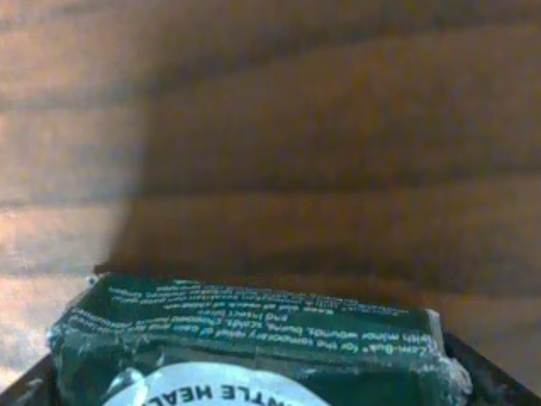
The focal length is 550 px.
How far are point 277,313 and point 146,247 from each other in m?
0.03

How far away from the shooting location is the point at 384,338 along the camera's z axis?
8.1 cm

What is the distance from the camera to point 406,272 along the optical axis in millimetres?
98

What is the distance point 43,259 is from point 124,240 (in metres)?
0.02

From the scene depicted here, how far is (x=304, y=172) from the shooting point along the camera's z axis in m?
0.10

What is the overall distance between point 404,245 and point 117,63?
6.0 cm

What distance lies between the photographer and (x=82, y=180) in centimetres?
10.2

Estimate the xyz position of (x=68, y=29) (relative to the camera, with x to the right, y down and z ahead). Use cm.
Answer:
(-3.7, -3.1, 9.8)

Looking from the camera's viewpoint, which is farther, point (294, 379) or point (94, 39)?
point (94, 39)

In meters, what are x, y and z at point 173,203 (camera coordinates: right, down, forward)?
(-0.018, 0.000, 0.101)

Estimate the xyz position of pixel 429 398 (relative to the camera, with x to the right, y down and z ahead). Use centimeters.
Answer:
(2.1, 2.6, 7.5)

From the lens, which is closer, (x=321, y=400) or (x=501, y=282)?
(x=321, y=400)

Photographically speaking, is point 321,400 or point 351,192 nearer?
point 321,400

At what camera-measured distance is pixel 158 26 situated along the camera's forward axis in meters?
0.10

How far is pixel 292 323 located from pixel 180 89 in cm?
4.5

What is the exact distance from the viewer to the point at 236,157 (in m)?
0.10

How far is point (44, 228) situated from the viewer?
105mm

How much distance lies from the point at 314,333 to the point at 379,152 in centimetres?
3.3

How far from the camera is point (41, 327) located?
108mm

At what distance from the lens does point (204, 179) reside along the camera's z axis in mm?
99

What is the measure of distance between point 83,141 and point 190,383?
50mm
